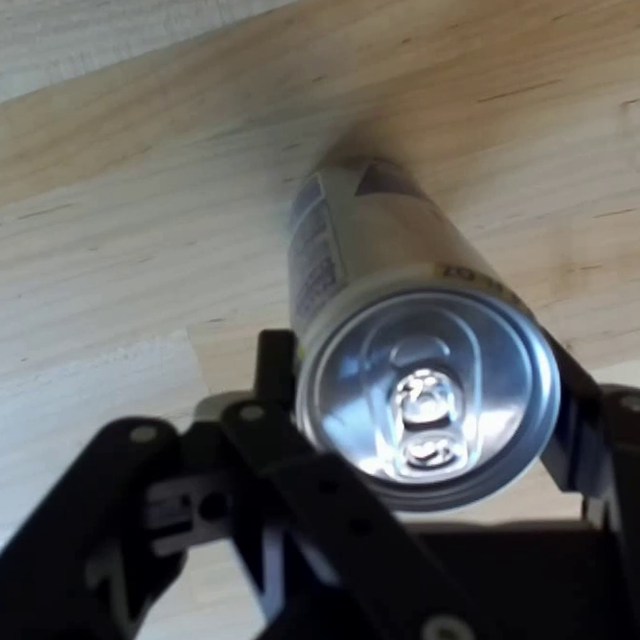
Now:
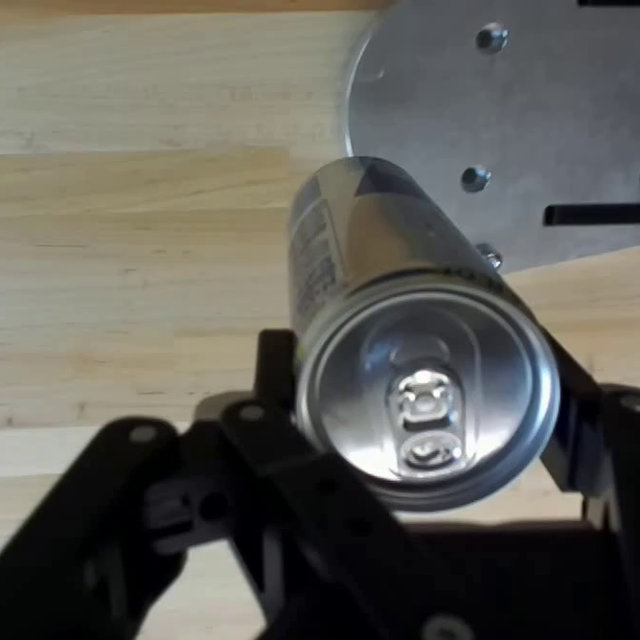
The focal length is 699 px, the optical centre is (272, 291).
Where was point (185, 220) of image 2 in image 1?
out of view
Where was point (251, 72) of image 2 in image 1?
out of view
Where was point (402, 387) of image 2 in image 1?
moved
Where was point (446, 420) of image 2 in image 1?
moved
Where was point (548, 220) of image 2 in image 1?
out of view
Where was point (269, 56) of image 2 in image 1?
out of view
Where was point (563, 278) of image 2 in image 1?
out of view
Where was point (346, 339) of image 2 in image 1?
moved
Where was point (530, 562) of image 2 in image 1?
on the gripper
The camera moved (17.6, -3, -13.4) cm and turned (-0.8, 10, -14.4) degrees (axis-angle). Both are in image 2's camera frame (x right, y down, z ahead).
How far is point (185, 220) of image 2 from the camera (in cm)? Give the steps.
In image 1: out of view, so can't triangulate
Depth by eye: about 39.1 cm
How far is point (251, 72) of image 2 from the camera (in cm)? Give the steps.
In image 1: out of view, so can't triangulate
Depth by eye: about 36.5 cm
